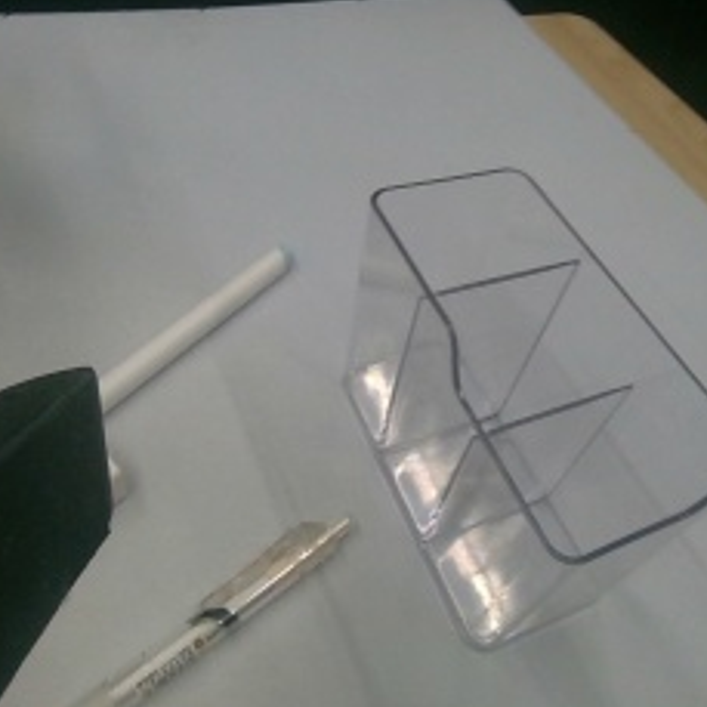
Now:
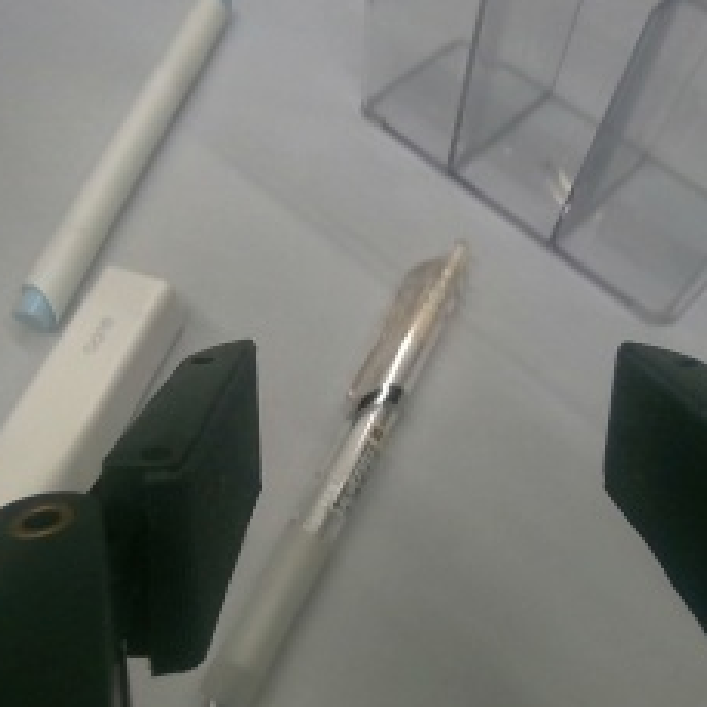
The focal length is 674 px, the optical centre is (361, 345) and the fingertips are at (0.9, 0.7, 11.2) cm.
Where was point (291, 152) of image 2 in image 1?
[273, 392]
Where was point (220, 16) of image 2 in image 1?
[278, 270]
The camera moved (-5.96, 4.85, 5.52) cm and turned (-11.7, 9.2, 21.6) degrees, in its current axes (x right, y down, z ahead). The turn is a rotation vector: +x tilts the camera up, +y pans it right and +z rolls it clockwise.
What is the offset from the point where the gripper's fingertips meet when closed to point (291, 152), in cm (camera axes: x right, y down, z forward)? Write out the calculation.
In image 1: (273, 392)
Lens distortion: small
Without the rotation = (273, 392) rotated by (11.7, -9.2, -21.6) degrees = (160, 307)
Shift in y = 307 − 152 = 155 px
Pixels from centre = 307 − 345 = -38 px
Depth = (focal length × move down − pixels from centre × move ahead) / shift = (674 × 4.85 − (-38) × 5.52) / 155 = (3268.9 − (-209.76)) / 155 = 3478.66 / 155 = 22.4 cm
Right of the camera = (x − centre x) × depth / focal length = (291 − 361) × 22.4 / 674 = -2.3 cm
Down from the camera = (y − centre y) × depth / focal length = (152 − 345) × 22.4 / 674 = -6.4 cm
Offset = (right, down, depth) − fingertips = (-2.3, -6.4, 22.4) − (0.9, 0.7, 11.2) = (-3.2, -7.1, 11.2) cm
Would the fingertips close on that exact spot? no
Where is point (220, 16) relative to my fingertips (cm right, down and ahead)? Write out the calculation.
In image 1: (278, 270)
Lens distortion: small
Without the rotation = (278, 270) rotated by (11.7, -9.2, -21.6) degrees = (111, 184)
Shift in y = 184 − 16 = 168 px
Pixels from centre = 184 − 345 = -161 px
Depth = (focal length × move down − pixels from centre × move ahead) / shift = (674 × 4.85 − (-161) × 5.52) / 168 = (3268.9 − (-888.72)) / 168 = 4157.62 / 168 = 24.7 cm
Right of the camera = (x − centre x) × depth / focal length = (220 − 361) × 24.7 / 674 = -5.2 cm
Down from the camera = (y − centre y) × depth / focal length = (16 − 345) × 24.7 / 674 = -12.1 cm
Offset = (right, down, depth) − fingertips = (-5.2, -12.1, 24.7) − (0.9, 0.7, 11.2) = (-6.1, -12.8, 13.5) cm
Would the fingertips close on that exact spot? no
